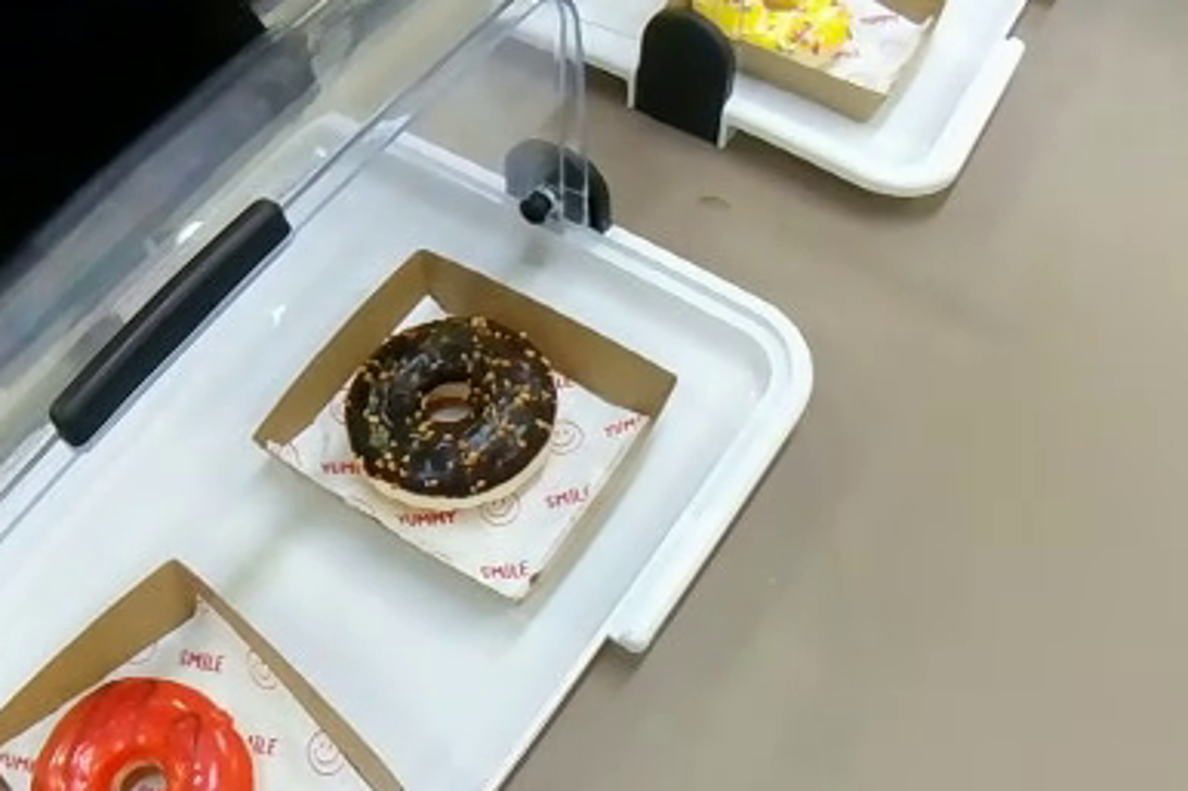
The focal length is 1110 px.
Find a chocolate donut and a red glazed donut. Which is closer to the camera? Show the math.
Chocolate donut: pixel (450, 407), depth ≈ 48.6 cm
Red glazed donut: pixel (133, 727), depth ≈ 42.0 cm
Compare the depths: 42.0 < 48.6
Closer: red glazed donut
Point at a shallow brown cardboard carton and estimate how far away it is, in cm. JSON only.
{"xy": [161, 604], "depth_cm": 45.6}
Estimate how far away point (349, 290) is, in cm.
55.0
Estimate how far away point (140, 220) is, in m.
0.348
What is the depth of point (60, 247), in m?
0.354
